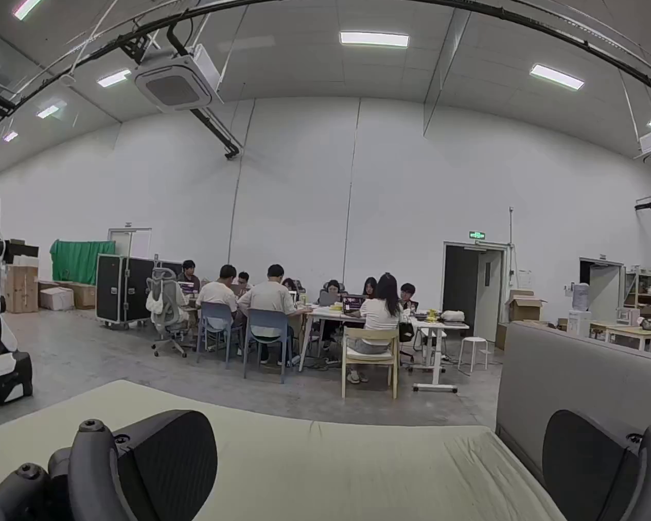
Where along the depth axis is the surface at (288, 413), counting from the camera in centimeters? Answer: 226 cm
is the surface at (144, 261) behind the surface at (418, 391) depth-wise
(yes/no) Answer: yes
In this picture, how far from the camera is the surface at (274, 307) in centimeters? Answer: 319 cm
Along the viewing direction, how far away is the surface at (411, 273) in centimeters? Answer: 587 cm
Estimate depth: the surface at (364, 214). (in centimeters) Answer: 609 cm
Say the depth of the surface at (253, 491). (in centimeters) Answer: 68 cm
Estimate how far the surface at (288, 413) lies from the surface at (274, 307) in the physical scene. (in centimeters) Answer: 123 cm
